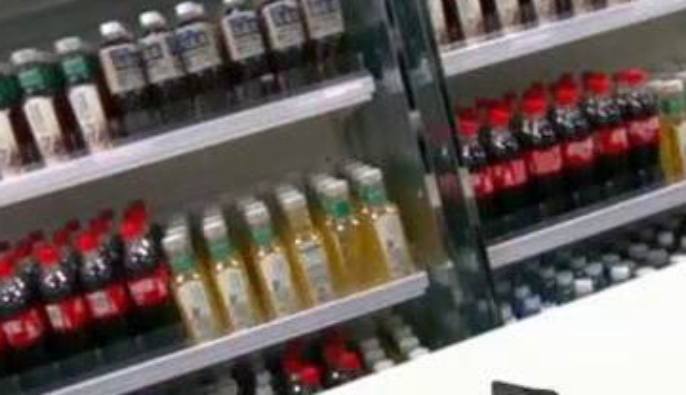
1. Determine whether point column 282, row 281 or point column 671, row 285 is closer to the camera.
Point column 671, row 285, it seems.
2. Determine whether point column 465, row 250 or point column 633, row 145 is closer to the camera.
Point column 465, row 250, it seems.
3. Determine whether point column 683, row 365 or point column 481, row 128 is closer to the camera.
Point column 683, row 365, it seems.
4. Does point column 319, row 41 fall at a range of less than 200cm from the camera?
Yes
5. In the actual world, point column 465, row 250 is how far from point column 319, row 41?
About 44.4cm.
